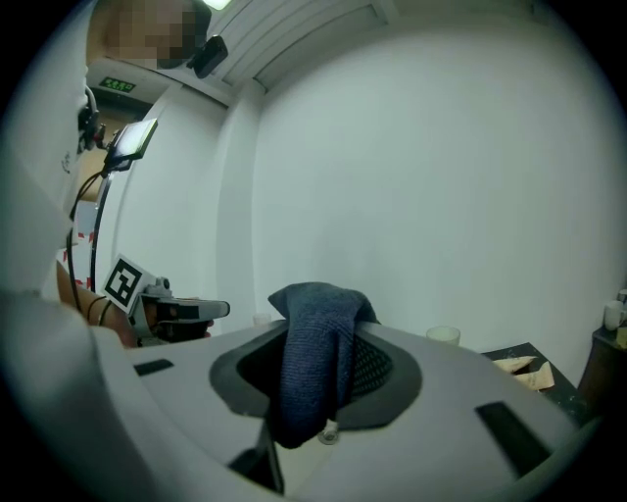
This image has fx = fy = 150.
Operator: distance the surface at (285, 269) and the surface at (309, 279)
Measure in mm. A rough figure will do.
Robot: approx 136mm
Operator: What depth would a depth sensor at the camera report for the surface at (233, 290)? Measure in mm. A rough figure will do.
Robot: 656mm.
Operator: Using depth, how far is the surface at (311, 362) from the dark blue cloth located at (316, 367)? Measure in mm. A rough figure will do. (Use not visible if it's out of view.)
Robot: The distance is about 4mm.
